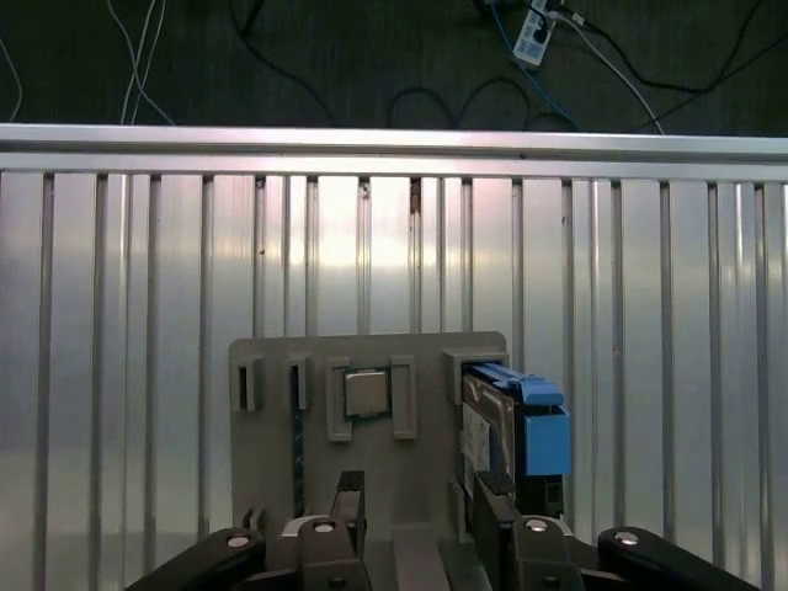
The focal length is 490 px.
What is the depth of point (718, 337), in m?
0.390
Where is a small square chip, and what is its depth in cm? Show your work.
Pixel: (366, 395)
Endpoints: (365, 371), (367, 416)
Apparent size = sqrt((367 - 365)**2 + (416 - 371)**2) = 45 px
Real size ~ 3.3 cm
Distance = focal length * real size / apparent size = 490 * 3.3 / 45 = 35.9 cm
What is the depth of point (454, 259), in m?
0.378
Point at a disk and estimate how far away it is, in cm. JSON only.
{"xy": [514, 426], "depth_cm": 21.9}
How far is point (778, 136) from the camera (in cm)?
129.7
